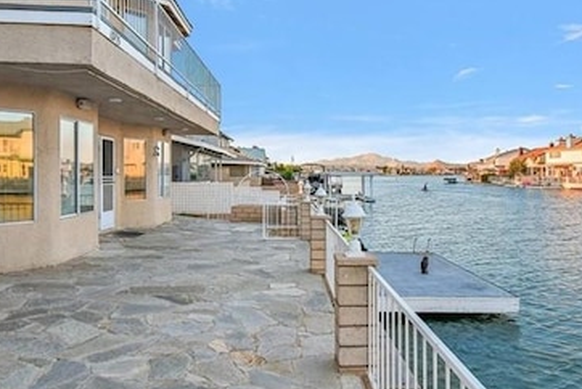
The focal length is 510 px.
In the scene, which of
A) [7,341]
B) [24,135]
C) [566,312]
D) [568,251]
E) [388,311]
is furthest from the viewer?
[568,251]

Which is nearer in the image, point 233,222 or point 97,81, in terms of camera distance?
point 97,81

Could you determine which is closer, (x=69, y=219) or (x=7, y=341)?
(x=7, y=341)

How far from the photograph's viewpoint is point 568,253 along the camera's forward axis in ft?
71.9

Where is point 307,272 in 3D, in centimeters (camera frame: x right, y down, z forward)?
(29, 131, 858)

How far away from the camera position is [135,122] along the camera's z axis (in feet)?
46.7

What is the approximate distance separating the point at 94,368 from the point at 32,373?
47cm

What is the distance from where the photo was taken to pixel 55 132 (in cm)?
859

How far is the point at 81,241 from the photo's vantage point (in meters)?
9.70

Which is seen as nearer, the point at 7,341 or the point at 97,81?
the point at 7,341

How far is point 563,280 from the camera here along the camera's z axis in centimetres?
1636

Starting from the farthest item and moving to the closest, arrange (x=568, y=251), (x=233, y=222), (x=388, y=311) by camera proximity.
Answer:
(x=568, y=251)
(x=233, y=222)
(x=388, y=311)

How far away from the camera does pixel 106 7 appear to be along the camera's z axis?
22.2 feet

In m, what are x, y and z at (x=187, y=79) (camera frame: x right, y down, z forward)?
(-2.49, -2.77, 12.16)

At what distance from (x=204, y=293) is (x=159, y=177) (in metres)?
9.61

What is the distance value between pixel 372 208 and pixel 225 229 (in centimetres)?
3577

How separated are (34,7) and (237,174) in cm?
3688

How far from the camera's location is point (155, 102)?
960cm

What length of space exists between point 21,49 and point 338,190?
5040 centimetres

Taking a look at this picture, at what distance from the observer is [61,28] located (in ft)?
20.7

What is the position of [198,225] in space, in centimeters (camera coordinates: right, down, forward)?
(-283, 95, 1566)

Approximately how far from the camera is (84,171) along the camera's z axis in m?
9.76

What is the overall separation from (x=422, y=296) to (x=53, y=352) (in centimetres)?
820
